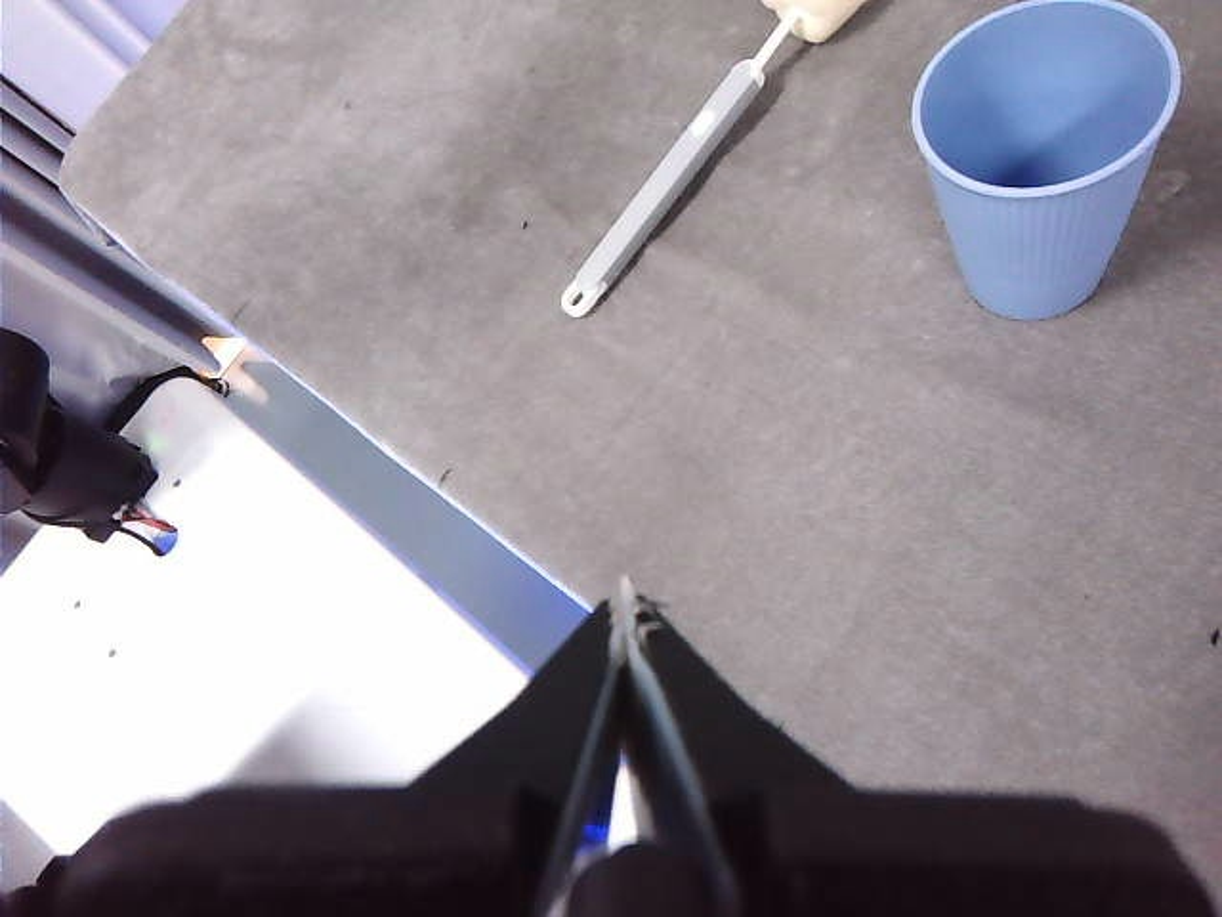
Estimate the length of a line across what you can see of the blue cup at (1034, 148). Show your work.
Physical size ≈ 8.1 cm
Edge pixels: (915, 98), (1138, 192)
Size in pixels = √((1138 − 915)² + (192 − 98)²) = 242 px
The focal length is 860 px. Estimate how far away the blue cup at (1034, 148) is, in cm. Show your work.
Distance = focal length × physical size ÷ size in pixels = 860 × 8.1 ÷ 242 = 28.8 cm
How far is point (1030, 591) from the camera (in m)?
0.335
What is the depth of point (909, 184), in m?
0.420
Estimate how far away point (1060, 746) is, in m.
0.314
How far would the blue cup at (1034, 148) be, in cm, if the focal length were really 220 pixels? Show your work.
Distance = focal length × physical size ÷ size in pixels = 220 × 8.1 ÷ 242 = 7.4 cm
